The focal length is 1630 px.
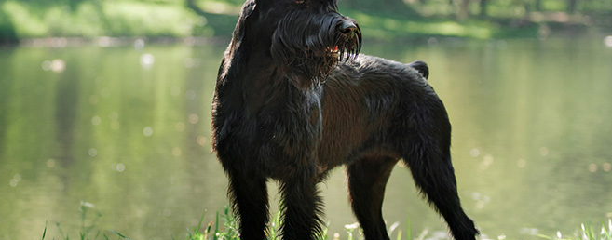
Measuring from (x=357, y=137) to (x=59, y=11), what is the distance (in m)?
62.9

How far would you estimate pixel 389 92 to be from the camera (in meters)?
8.81

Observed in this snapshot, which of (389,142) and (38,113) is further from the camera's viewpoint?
(38,113)

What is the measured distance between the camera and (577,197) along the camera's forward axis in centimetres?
1938

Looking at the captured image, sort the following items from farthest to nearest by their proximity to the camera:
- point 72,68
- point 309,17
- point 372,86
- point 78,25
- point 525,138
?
point 78,25 > point 72,68 > point 525,138 > point 372,86 > point 309,17

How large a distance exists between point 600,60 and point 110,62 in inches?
706

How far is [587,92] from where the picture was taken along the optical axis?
127 feet

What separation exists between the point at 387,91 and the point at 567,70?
134ft

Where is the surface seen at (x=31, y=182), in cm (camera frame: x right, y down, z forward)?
(-341, 78, 2016)

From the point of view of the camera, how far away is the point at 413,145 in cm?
881

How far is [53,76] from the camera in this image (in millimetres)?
40945

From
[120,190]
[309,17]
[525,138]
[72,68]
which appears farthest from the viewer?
[72,68]

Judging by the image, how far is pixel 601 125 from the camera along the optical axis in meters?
29.5

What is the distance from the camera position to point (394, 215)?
18.3 metres

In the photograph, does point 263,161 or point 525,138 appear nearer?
point 263,161

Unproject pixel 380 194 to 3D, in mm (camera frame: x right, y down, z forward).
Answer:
(427, 430, 9371)

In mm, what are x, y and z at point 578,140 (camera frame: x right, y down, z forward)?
(4387, 337, 26398)

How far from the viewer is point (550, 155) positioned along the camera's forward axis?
24.4 metres

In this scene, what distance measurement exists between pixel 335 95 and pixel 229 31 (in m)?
65.2

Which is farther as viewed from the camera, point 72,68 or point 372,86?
point 72,68

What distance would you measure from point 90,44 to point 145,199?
155 feet

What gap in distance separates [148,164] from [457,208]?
543 inches

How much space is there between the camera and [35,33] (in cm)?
6438
